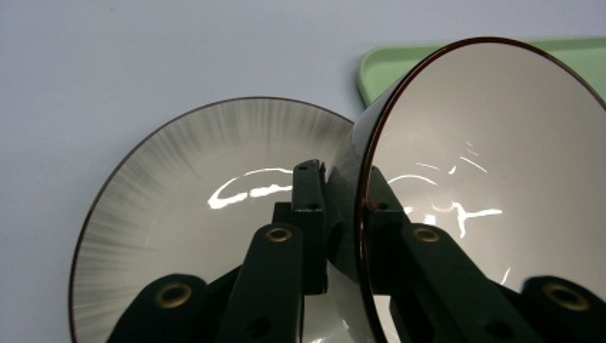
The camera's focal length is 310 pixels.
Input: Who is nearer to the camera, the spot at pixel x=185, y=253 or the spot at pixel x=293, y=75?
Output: spot at pixel x=185, y=253
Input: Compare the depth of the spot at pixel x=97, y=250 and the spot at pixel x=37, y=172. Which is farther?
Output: spot at pixel x=37, y=172
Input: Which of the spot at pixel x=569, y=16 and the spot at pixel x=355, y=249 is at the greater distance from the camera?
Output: spot at pixel x=569, y=16
